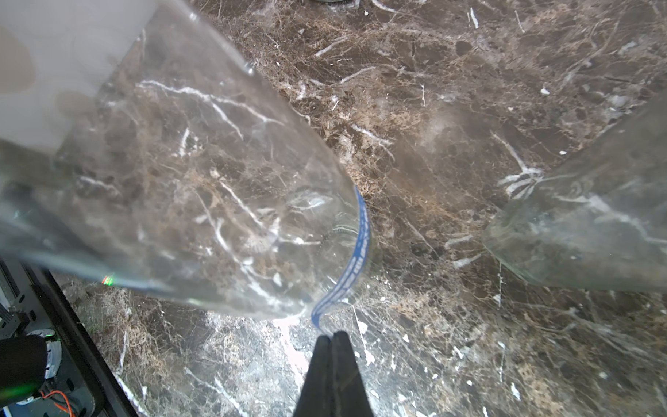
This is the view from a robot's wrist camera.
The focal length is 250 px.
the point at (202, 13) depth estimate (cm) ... 37.4
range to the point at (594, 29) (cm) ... 22.3
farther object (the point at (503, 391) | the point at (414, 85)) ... point at (414, 85)
